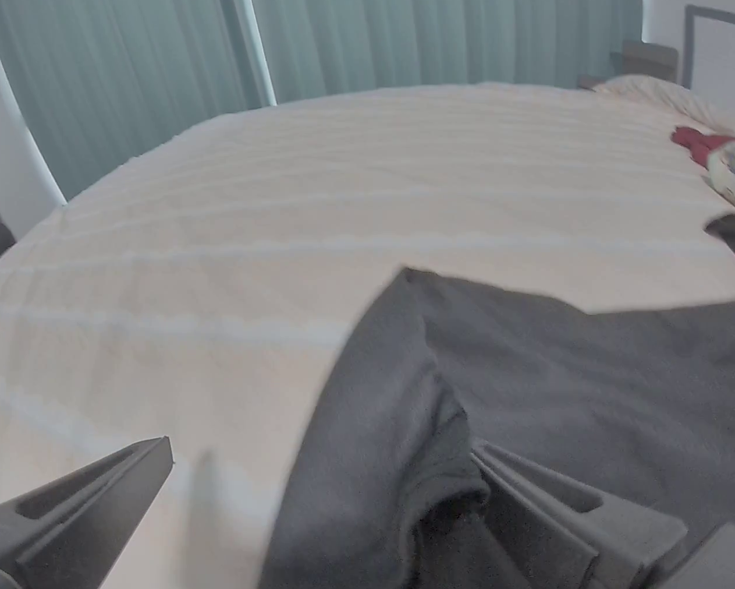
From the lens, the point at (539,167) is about 0.279 m away.
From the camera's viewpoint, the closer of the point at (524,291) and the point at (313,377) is the point at (313,377).
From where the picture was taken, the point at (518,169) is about 0.276 m away.
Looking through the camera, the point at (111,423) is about 0.102 m away.
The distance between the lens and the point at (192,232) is 0.235 m.
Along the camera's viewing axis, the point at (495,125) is 0.416 m out.
